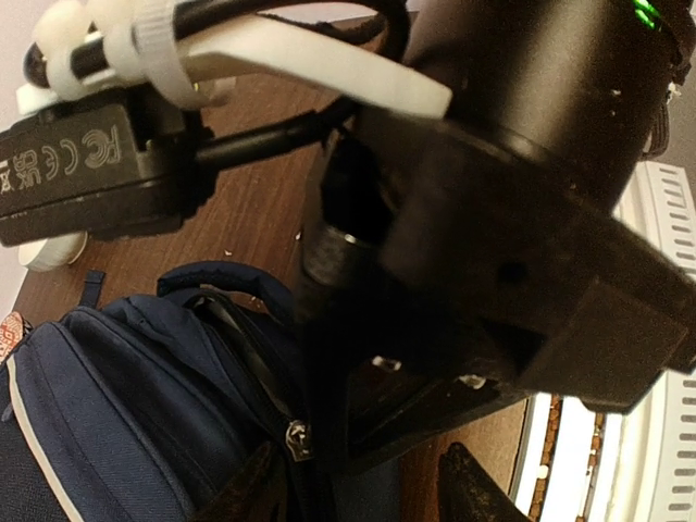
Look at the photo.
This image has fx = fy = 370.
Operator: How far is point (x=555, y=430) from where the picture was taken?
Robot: I'd estimate 179 mm.
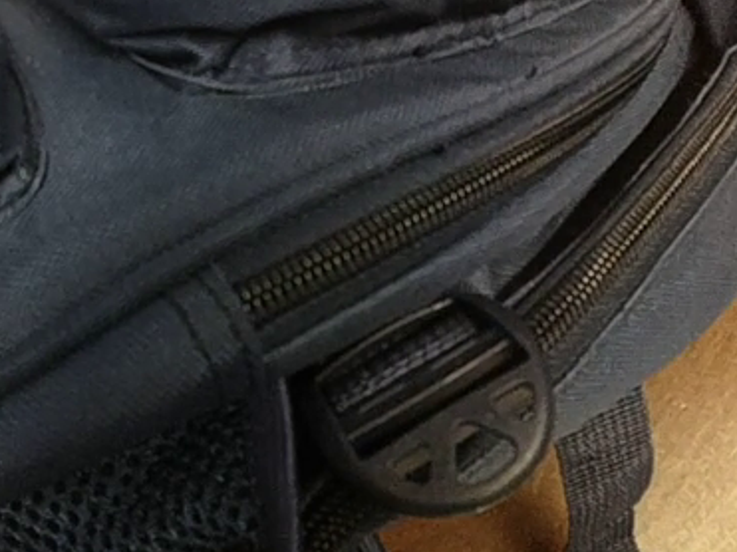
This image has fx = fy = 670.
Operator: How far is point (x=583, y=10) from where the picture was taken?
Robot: I'd estimate 125 mm.
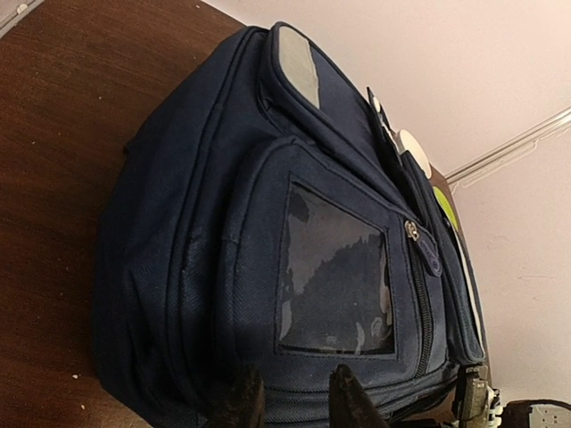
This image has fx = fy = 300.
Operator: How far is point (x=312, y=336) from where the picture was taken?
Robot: I'd estimate 126 mm.
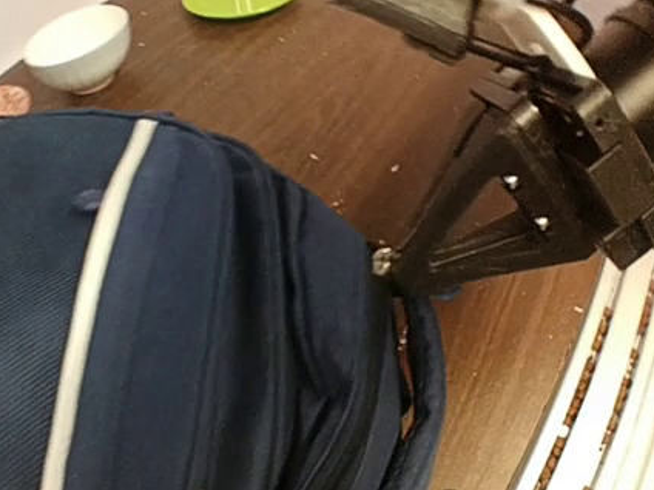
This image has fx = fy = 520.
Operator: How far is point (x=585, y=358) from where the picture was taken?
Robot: I'd estimate 318 mm.
